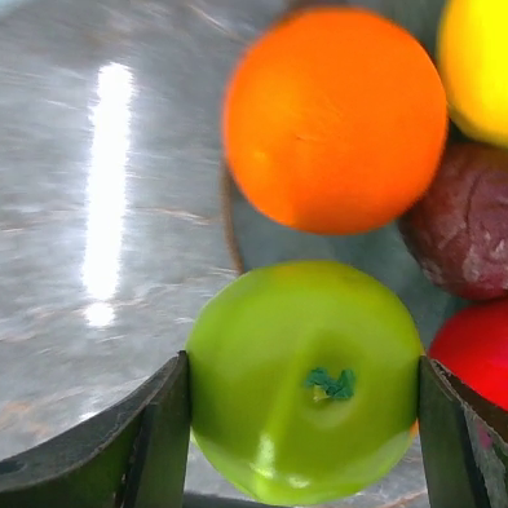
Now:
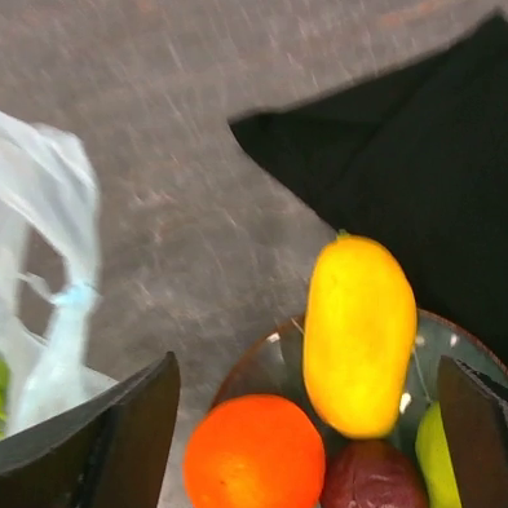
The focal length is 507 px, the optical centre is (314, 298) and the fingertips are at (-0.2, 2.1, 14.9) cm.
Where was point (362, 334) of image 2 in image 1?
out of view
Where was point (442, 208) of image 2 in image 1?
out of view
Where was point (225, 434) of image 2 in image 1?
[319, 61]
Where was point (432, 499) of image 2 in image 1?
out of view
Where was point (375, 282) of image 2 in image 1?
out of view
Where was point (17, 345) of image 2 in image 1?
out of view
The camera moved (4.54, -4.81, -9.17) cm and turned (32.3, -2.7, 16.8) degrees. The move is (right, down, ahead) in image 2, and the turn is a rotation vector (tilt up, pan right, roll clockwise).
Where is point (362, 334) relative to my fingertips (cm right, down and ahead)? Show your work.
In image 1: out of view, so can't triangulate
Estimated depth ≈ 26.4 cm
Right of the camera = (x - centre x) × depth / focal length = (362 - 314) × 26.4 / 507 = 2.5 cm
Down from the camera = (y - centre y) × depth / focal length = (334 - 298) × 26.4 / 507 = 1.9 cm
From the fingertips = (right, down, depth) - fingertips = (2.5, 1.9, 26.4) - (-0.2, 2.1, 14.9) = (2.7, -0.2, 11.5) cm
Between the fingers? no
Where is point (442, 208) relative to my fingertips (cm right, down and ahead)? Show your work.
In image 1: out of view, so can't triangulate
Estimated depth ≈ 32.7 cm
Right of the camera = (x - centre x) × depth / focal length = (442 - 314) × 32.7 / 507 = 8.3 cm
Down from the camera = (y - centre y) × depth / focal length = (208 - 298) × 32.7 / 507 = -5.8 cm
From the fingertips = (right, down, depth) - fingertips = (8.3, -5.8, 32.7) - (-0.2, 2.1, 14.9) = (8.5, -7.9, 17.8) cm
Between the fingers? no
